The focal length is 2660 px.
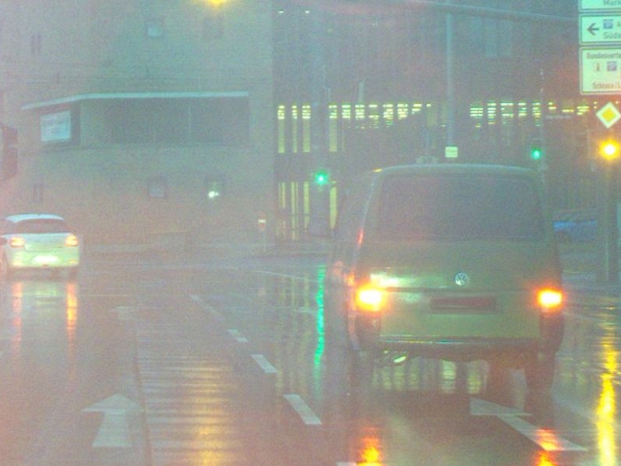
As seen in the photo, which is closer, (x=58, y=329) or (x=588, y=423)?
(x=58, y=329)

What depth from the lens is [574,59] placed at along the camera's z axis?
56396mm

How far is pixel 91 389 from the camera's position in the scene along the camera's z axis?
2933 cm

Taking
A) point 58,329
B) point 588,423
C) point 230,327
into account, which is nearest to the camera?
point 230,327

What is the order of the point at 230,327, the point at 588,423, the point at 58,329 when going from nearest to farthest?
the point at 230,327
the point at 58,329
the point at 588,423

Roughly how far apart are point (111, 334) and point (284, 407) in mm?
8205

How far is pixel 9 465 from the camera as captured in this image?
2932 cm

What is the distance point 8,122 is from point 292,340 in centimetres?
879

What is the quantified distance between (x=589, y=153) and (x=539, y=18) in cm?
304

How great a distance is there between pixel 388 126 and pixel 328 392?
115 feet

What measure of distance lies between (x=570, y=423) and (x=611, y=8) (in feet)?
28.6

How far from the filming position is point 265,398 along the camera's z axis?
71.0 feet

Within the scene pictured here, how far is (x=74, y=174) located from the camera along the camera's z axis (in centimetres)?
2958

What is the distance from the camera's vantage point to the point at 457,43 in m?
56.6

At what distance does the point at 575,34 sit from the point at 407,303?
3553 cm

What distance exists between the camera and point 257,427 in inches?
847

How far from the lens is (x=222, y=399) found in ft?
69.9

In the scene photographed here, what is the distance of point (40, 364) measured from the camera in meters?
29.4

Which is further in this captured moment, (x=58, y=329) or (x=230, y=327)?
(x=58, y=329)

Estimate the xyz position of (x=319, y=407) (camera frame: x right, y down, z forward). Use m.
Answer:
(0.07, 1.41, 21.60)

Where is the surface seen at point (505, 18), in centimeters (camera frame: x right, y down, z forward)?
(412, -453, 5651)

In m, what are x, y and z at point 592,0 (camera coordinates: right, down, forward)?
(5.95, -4.88, 56.28)
